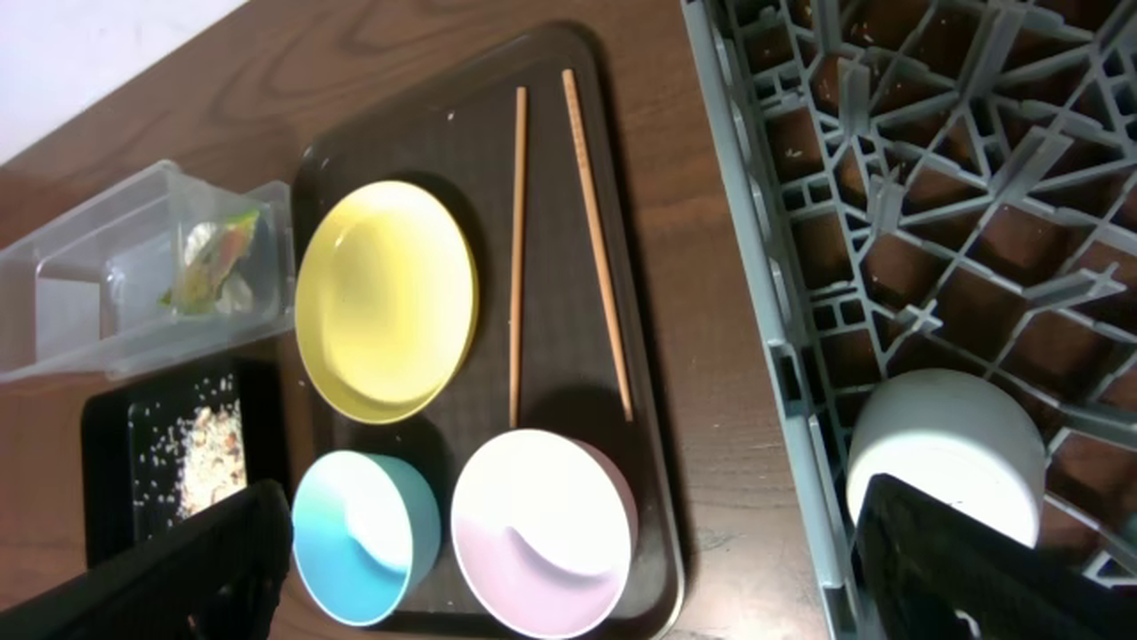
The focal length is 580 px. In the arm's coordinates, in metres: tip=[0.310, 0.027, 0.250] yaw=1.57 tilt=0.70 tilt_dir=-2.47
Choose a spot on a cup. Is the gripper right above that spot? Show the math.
Cup: pixel (365, 507)
Spot straight below the gripper: (779, 419)
Gap right in the image ≈ -0.307 m
Gap up in the image ≈ -0.079 m
Image right, in the arm's axes = (cos(yaw), sin(yaw)) = (cos(1.57), sin(1.57)) = (0.001, 1.000)
Image up, in the arm's axes = (-sin(yaw), cos(yaw)) = (-1.000, 0.001)
Move = gap right × image right + gap up × image up = -0.307 × (0.001, 1.000) + (-0.079) × (-1.000, 0.001) = (0.079, -0.307) m
Goal = tip + move = (0.310, 0.027) + (0.079, -0.307) = (0.389, -0.280) m
Length of the move = √(0.079² + (-0.307)²) = 0.317 m
Lined up (within 0.02 m)? 0.317 ≥ 0.02, so no
